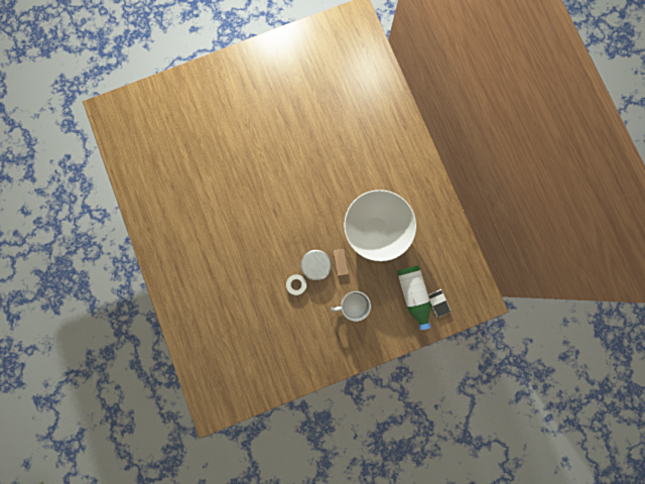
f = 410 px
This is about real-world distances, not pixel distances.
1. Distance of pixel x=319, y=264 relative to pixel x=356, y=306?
roughly 15.5 cm
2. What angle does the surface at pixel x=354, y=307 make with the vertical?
roughly 90 deg
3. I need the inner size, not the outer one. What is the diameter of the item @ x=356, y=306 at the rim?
roughly 7.2 cm
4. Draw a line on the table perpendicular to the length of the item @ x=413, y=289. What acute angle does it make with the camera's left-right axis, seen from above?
roughly 12 deg
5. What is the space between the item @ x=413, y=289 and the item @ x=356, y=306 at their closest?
roughly 9.9 cm
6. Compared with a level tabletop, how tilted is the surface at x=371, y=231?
roughly 0 deg
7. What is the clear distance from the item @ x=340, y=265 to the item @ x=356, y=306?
roughly 5.1 cm
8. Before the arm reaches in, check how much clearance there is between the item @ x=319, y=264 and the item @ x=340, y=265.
roughly 1.2 cm
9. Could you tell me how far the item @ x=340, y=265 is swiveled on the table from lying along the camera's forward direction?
roughly 7 deg
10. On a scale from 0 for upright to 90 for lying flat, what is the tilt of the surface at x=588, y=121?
roughly 0 deg
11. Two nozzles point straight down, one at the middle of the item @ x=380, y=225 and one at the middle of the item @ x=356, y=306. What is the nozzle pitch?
roughly 22.2 cm
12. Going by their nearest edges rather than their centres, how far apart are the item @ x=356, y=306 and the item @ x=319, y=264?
roughly 7.3 cm
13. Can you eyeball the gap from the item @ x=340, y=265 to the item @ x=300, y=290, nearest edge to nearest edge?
roughly 9.1 cm
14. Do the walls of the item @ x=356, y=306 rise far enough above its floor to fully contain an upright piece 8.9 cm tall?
no
